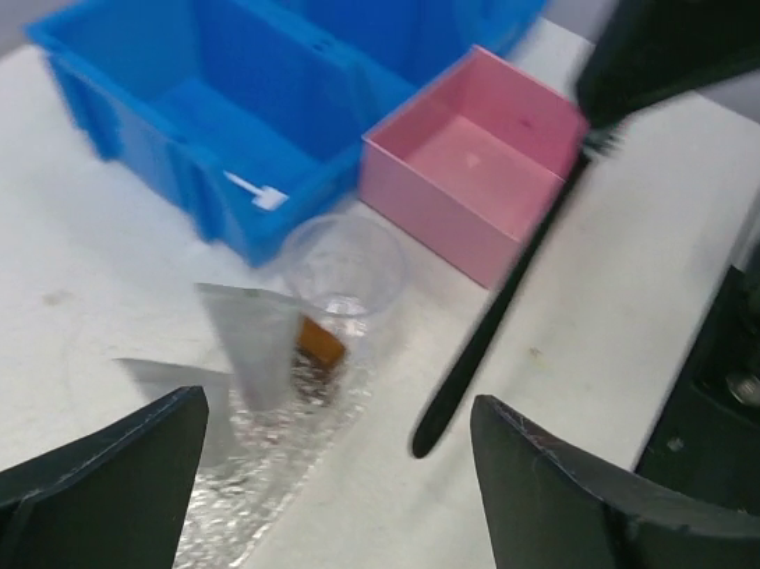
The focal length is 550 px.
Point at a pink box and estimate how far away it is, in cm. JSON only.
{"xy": [476, 168], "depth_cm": 53.5}
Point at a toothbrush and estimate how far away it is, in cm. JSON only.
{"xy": [497, 321], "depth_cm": 22.3}
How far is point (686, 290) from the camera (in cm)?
49.4
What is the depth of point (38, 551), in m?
0.07
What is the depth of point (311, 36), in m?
0.43
